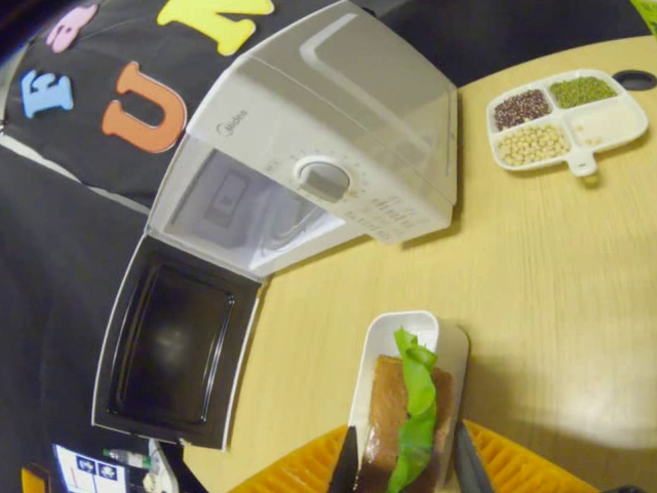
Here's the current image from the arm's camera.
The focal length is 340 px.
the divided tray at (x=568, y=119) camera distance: 23.1 cm
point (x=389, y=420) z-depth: 11.2 cm
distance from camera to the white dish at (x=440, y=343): 19.3 cm
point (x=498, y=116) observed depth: 31.1 cm
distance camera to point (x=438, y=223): 28.6 cm
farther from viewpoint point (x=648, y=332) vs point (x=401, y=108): point (x=401, y=108)
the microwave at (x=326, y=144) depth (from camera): 23.0 cm
